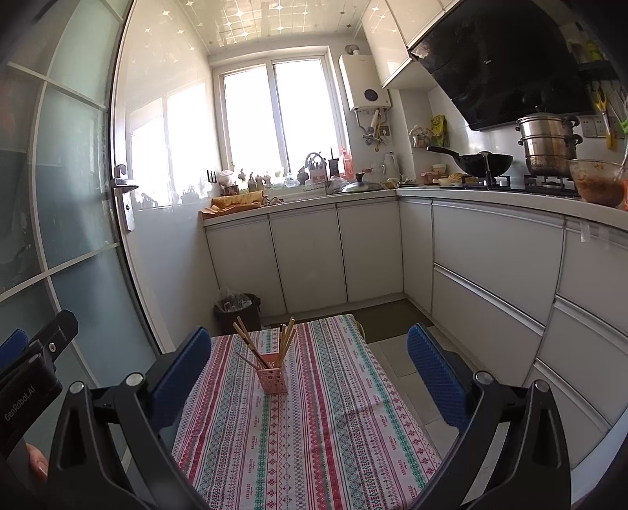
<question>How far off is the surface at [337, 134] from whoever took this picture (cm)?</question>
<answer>189cm.</answer>
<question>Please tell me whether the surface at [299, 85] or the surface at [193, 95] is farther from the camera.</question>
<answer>The surface at [299, 85].</answer>
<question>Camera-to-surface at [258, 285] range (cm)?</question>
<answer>149cm.</answer>
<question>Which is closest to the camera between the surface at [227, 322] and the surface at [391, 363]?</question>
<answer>The surface at [391, 363].</answer>
